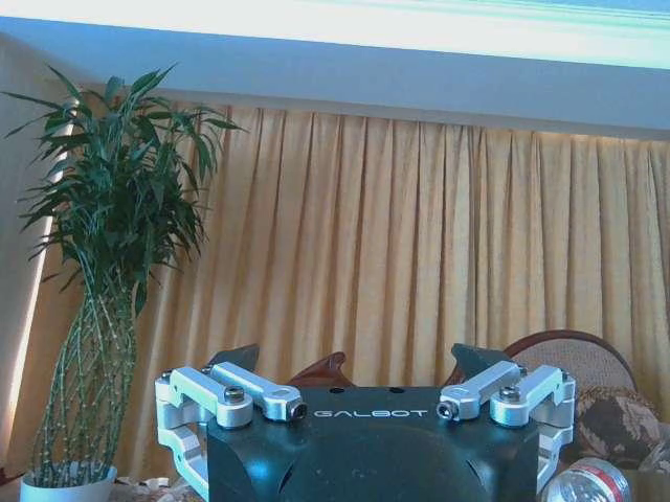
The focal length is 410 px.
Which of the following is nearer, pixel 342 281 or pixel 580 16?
pixel 580 16

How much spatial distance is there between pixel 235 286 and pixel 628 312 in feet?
7.720

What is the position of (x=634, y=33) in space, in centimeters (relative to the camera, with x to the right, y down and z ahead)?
(134.1, -100.0, 184.1)

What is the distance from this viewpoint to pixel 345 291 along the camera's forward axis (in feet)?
7.986

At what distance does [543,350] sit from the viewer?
186.0cm

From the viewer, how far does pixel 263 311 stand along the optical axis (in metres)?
2.430

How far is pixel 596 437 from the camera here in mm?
1518

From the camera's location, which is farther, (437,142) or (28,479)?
(437,142)

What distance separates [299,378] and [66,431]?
3.264ft

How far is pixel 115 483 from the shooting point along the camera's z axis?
2.256 meters

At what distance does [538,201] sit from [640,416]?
1403 mm

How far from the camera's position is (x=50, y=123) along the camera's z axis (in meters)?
1.862

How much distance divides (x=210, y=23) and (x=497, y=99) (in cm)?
149.0

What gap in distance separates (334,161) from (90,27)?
1.396m

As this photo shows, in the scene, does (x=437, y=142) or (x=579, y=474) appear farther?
(x=437, y=142)

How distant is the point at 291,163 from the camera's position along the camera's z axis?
2.573 metres

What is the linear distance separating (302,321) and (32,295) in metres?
1.559

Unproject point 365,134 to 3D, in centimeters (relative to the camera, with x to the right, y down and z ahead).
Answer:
(18.7, -77.4, 261.7)

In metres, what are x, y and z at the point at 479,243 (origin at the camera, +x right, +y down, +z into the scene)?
(0.873, -0.079, 2.505)

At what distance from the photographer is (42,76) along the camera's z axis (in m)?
2.291

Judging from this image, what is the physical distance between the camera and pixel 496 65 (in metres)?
1.904

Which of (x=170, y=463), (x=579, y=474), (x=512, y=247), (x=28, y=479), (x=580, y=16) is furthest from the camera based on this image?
(x=512, y=247)

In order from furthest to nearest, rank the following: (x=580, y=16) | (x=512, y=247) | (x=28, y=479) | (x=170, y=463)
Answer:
(x=512, y=247) → (x=170, y=463) → (x=580, y=16) → (x=28, y=479)
